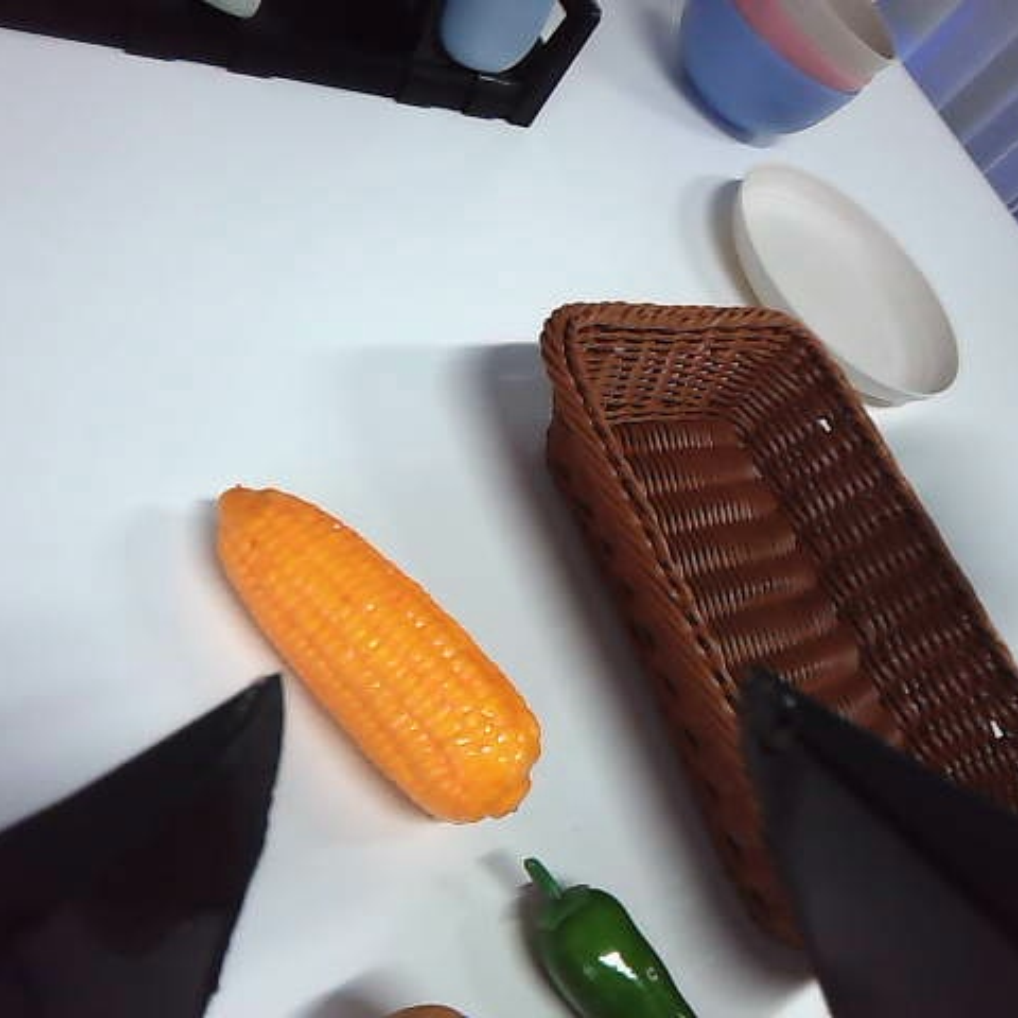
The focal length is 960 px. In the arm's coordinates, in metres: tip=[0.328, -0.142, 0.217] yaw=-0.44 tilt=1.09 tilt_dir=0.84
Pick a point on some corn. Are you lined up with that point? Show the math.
Corn: pixel (376, 652)
Spot straight below the gripper: (173, 983)
Error right in the picture ~ 0.031 m
Error up in the picture ~ 0.086 m
Picture right, in the arm's axes = (cos(yaw), sin(yaw)) = (cos(-0.44), sin(-0.44)) = (0.905, -0.426)
Picture up, in the arm's axes = (-sin(yaw), cos(yaw)) = (0.426, 0.905)
Move = error right * picture right + error up * picture up = 0.031 * (0.905, -0.426) + 0.086 * (0.426, 0.905) = (0.065, 0.065) m
Goal = tip + move = (0.328, -0.142) + (0.065, 0.065) = (0.393, -0.077) m
Distance to move = sqrt(0.065**2 + 0.065**2) = 0.092 m
Lined up (within 0.02 m)? 0.092 >= 0.02, so no
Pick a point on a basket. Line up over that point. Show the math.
Basket: pixel (669, 616)
Spot straight below the gripper: (173, 983)
Error right in the picture ~ 0.133 m
Error up in the picture ~ 0.120 m
Picture right, in the arm's axes = (cos(yaw), sin(yaw)) = (cos(-0.44), sin(-0.44)) = (0.905, -0.426)
Picture up, in the arm's axes = (-sin(yaw), cos(yaw)) = (0.426, 0.905)
Move = error right * picture right + error up * picture up = 0.133 * (0.905, -0.426) + 0.120 * (0.426, 0.905) = (0.171, 0.052) m
Goal = tip + move = (0.328, -0.142) + (0.171, 0.052) = (0.499, -0.090) m
Distance to move = sqrt(0.171**2 + 0.052**2) = 0.179 m
Lined up before the move (within 0.02 m)? 0.179 >= 0.02, so no
